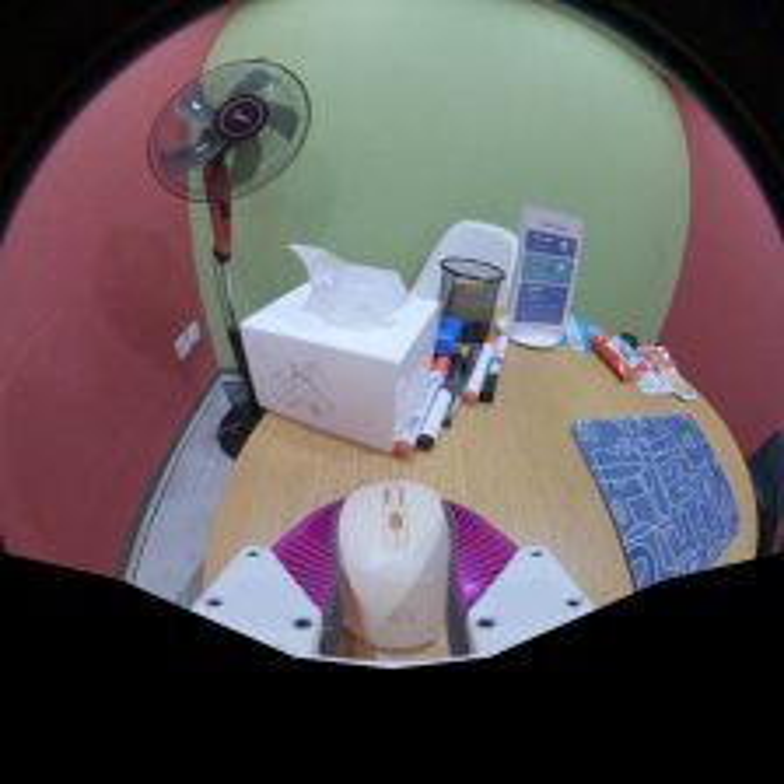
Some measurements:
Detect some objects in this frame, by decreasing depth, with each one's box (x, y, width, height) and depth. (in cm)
white chair: [410, 220, 108, 88], 79.8 cm
red snack packet: [588, 332, 63, 50], 36.7 cm
black mesh pen holder: [441, 256, 63, 87], 35.7 cm
marker pen: [480, 336, 28, 66], 30.9 cm
marker pen: [462, 332, 35, 74], 30.9 cm
marker pen: [416, 354, 42, 98], 26.2 cm
marker pen: [392, 357, 60, 101], 25.3 cm
white tissue box: [242, 284, 196, 168], 23.1 cm

